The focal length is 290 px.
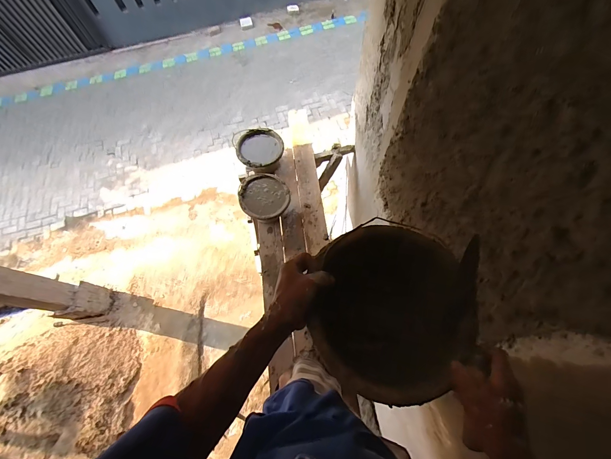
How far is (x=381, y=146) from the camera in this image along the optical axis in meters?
1.314

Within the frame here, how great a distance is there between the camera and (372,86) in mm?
1310

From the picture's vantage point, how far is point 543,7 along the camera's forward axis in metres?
0.459

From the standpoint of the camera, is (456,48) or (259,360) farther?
(456,48)

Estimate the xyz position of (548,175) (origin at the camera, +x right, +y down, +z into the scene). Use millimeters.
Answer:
(426, -95, 509)

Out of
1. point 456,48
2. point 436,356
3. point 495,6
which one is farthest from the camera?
point 456,48

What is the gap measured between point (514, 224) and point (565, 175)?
151 millimetres

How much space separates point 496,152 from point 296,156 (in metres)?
1.189

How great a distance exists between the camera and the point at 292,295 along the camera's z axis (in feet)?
1.297

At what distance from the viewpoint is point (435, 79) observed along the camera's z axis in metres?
0.790

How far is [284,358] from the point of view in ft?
4.095

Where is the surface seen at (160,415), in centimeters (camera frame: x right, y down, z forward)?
(-15.0, 19.2, 30.0)

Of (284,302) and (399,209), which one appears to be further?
(399,209)

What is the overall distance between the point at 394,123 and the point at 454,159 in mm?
422

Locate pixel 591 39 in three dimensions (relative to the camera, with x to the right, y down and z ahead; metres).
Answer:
(0.395, -0.263, 0.402)

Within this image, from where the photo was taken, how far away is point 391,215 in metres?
1.394

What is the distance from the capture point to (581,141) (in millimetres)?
439

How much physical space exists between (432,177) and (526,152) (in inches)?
14.98

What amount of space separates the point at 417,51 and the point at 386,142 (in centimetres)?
42.6

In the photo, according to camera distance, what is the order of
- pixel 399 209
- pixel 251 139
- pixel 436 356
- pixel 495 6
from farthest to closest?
pixel 251 139 → pixel 399 209 → pixel 495 6 → pixel 436 356

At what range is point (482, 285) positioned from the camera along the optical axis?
753mm

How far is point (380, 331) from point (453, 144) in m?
0.530

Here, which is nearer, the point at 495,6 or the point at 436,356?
the point at 436,356
